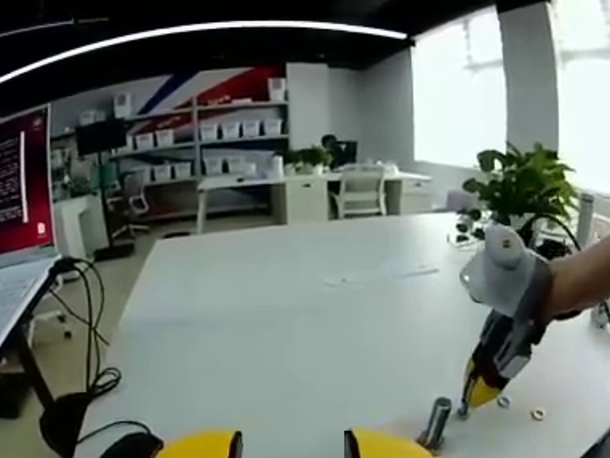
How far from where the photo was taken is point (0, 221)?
1.250 feet

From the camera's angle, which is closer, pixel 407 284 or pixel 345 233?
pixel 407 284

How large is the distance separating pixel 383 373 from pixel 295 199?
287.5 centimetres

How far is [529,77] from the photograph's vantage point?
100.50 inches

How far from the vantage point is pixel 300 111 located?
5936 mm

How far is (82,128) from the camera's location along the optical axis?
343.5 centimetres

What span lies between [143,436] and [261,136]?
5.788 m

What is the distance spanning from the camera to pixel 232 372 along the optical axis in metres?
0.442

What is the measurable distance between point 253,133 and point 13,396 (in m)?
5.213

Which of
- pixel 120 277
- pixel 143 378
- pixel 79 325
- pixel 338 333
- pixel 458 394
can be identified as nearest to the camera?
pixel 458 394

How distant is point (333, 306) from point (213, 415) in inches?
13.50

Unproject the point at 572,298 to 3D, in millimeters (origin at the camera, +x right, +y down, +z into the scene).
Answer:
(259, 54, 246)

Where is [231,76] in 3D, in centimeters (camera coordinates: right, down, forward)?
(-126.8, -279.5, 557.1)

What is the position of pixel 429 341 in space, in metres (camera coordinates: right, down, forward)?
(0.206, 0.178, 0.504)

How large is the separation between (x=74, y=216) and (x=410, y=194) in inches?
144.42

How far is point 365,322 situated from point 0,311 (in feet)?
1.852

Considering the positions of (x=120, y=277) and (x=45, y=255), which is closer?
(x=45, y=255)

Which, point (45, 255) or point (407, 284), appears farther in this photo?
point (407, 284)

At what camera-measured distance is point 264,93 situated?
5780mm

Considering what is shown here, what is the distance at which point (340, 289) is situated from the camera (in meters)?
0.724

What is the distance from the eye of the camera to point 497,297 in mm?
269

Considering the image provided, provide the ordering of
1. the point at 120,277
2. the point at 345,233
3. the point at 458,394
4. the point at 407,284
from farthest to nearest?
the point at 120,277 → the point at 345,233 → the point at 407,284 → the point at 458,394

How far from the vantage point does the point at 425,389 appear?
1.280 ft
